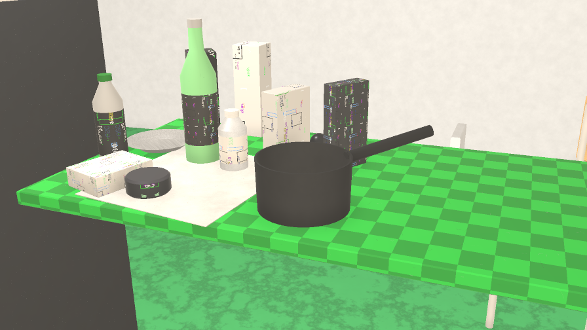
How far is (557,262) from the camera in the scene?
81.8 centimetres

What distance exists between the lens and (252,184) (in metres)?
1.106

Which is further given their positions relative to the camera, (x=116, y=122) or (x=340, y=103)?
(x=116, y=122)

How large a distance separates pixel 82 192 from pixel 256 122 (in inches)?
18.50

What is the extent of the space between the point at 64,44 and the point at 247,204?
2.584 ft

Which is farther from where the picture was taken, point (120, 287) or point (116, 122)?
point (120, 287)

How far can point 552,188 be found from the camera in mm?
1079

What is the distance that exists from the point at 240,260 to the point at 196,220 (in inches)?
68.11

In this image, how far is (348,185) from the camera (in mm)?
957

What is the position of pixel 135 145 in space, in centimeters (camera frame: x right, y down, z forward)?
(-36.6, -4.5, 131.3)

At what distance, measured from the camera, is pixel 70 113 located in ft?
5.007

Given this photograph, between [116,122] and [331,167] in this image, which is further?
[116,122]

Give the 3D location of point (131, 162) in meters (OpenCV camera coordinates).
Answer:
(-0.321, -0.006, 1.121)

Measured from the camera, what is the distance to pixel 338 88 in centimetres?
111.2

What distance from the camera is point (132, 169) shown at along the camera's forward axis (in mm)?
1101

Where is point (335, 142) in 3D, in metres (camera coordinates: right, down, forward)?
(0.086, -0.046, 1.147)

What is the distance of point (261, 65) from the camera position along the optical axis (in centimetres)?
135.6

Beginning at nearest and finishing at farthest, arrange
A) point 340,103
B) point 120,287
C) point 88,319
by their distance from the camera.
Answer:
1. point 340,103
2. point 88,319
3. point 120,287

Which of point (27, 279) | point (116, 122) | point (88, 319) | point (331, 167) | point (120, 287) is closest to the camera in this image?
point (331, 167)

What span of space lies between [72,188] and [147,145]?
267mm

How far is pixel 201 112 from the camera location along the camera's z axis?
1.187 meters

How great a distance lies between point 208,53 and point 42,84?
1.405 feet

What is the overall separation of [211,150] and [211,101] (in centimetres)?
10.9
